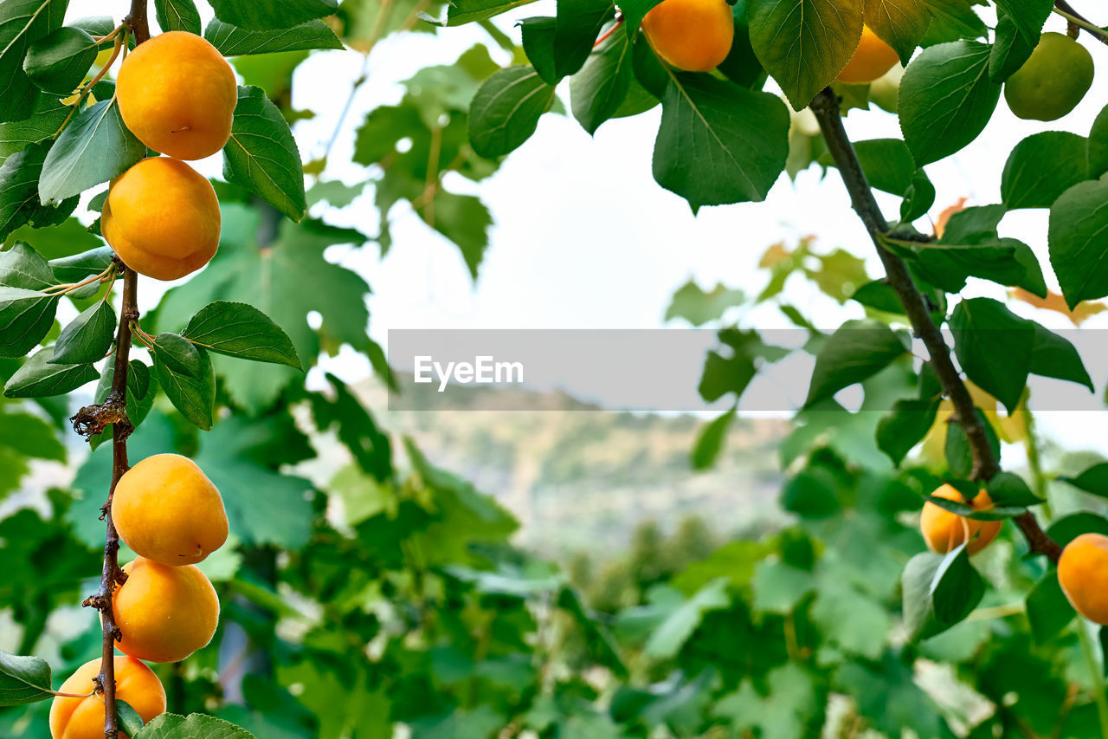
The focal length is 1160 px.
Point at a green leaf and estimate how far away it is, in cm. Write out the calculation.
Location: (719, 141)
Edges: (660, 125), (784, 160)
Span in pixels = sqrt((784 - 660)^2 + (160 - 125)^2) = 129 px
Actual span: about 5.9 cm
Depth = focal length * actual span / span in pixels = 1160 * 5.9 / 129 = 53.1 cm
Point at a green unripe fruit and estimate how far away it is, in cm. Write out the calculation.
Location: (1051, 79)
Edges: (1016, 114), (1083, 47)
Span in pixels = sqrt((1083 - 1016)^2 + (114 - 47)^2) = 95 px
Actual span: about 4.1 cm
Depth = focal length * actual span / span in pixels = 1160 * 4.1 / 95 = 50.1 cm
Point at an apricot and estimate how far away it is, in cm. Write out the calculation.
Location: (177, 95)
Edges: (146, 42), (213, 153)
Span in pixels = sqrt((213 - 146)^2 + (153 - 42)^2) = 130 px
Actual span: about 4.5 cm
Depth = focal length * actual span / span in pixels = 1160 * 4.5 / 130 = 40.2 cm
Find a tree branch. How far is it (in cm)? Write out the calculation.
Location: (918, 311)
Edges: (815, 98), (1055, 560)
Span in pixels = sqrt((1055 - 815)^2 + (560 - 98)^2) = 521 px
Actual span: about 25.0 cm
Depth = focal length * actual span / span in pixels = 1160 * 25.0 / 521 = 55.7 cm
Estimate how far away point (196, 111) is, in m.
0.403
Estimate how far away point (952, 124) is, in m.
0.495
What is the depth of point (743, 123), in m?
0.532
